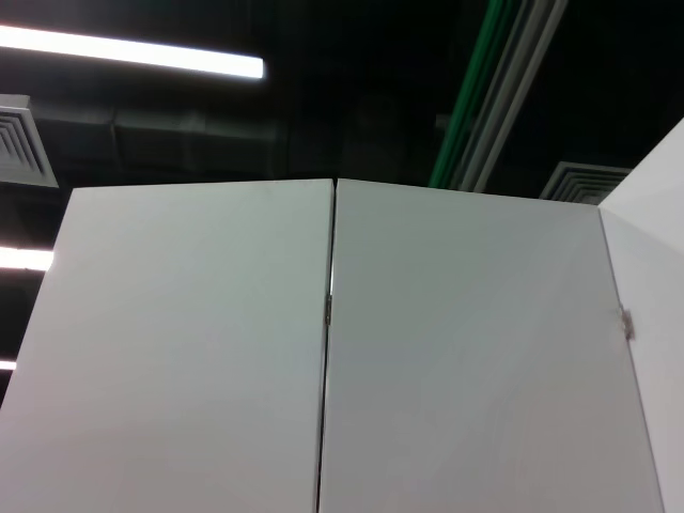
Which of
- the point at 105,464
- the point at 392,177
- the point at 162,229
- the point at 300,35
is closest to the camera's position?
the point at 105,464

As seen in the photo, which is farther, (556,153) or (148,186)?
(556,153)

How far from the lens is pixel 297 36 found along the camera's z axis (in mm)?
2832

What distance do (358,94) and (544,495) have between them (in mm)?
2536

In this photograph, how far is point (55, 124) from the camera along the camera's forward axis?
10.302ft

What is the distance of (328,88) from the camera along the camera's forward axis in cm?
304.1

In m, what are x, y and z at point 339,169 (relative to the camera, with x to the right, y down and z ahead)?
(-0.053, -0.473, 3.437)

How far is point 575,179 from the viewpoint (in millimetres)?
3422

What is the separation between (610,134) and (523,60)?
80.0 centimetres

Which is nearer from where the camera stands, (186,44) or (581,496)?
(581,496)

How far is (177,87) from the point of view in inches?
118.37

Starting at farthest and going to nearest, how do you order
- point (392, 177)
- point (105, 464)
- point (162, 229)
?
point (392, 177)
point (162, 229)
point (105, 464)

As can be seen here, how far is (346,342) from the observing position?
85.9 cm

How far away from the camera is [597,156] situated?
10.822 feet

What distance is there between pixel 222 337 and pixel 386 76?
236.3cm

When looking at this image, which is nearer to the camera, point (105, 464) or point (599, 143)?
point (105, 464)

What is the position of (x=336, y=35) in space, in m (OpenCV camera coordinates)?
(-0.057, -0.969, 2.831)

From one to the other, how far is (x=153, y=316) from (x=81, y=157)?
107.65 inches

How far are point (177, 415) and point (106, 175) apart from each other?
2.882 metres

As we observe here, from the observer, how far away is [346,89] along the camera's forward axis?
304.9 cm

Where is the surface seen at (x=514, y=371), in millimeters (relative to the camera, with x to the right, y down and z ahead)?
(218, 150, 858)

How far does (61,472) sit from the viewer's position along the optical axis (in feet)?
2.505

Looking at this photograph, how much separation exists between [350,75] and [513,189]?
1130 mm
